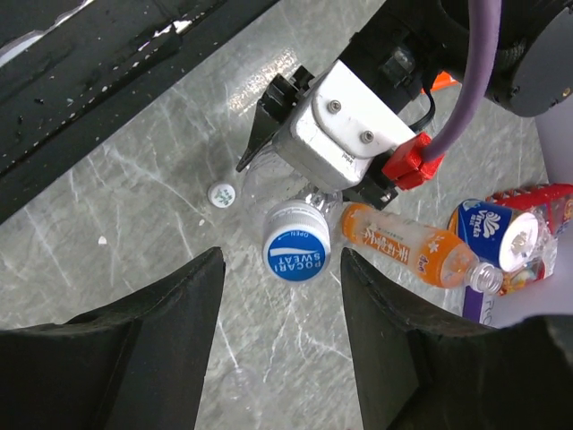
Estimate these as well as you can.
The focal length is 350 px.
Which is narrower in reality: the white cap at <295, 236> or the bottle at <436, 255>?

The white cap.

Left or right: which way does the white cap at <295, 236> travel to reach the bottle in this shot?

Right.

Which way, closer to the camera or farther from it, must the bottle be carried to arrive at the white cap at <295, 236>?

Closer.

